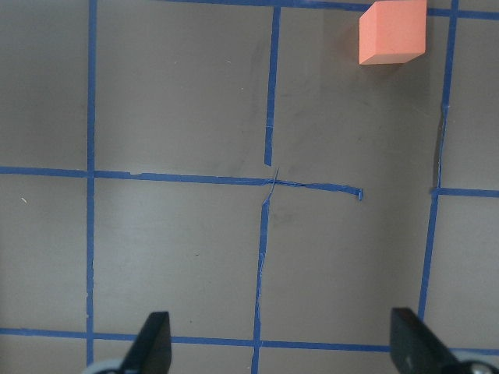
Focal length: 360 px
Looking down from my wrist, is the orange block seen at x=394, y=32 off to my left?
No

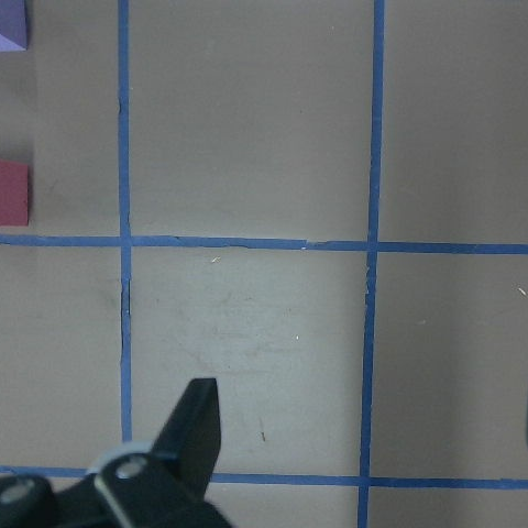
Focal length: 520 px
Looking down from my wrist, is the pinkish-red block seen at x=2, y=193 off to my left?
Yes

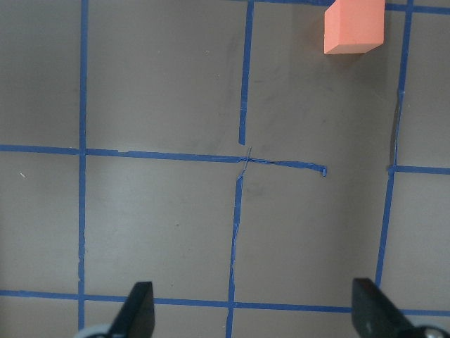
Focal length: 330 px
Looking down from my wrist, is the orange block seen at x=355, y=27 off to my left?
No

